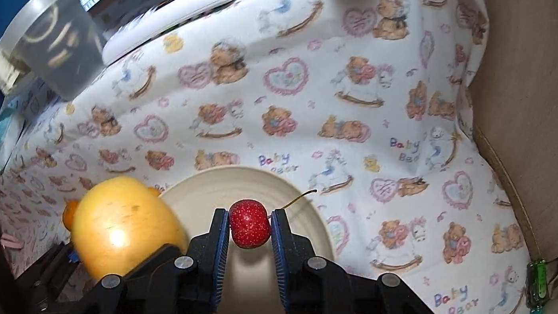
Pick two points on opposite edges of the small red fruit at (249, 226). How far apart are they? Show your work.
True span ≈ 2.6 cm
Edges: (245, 199), (253, 248)
Apparent span = √((253 − 245)² + (248 − 199)²) = 50 px
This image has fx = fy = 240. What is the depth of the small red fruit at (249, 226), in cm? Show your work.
Distance from the camera = focal length × true span / apparent span = 240 × 2.6 / 50 = 12.5 cm
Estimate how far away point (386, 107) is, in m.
0.179
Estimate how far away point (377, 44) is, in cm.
15.5
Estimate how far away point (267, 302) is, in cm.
15.9
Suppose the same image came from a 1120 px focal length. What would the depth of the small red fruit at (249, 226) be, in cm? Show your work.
Distance from the camera = focal length × true span / apparent span = 1120 × 2.6 / 50 = 58.2 cm
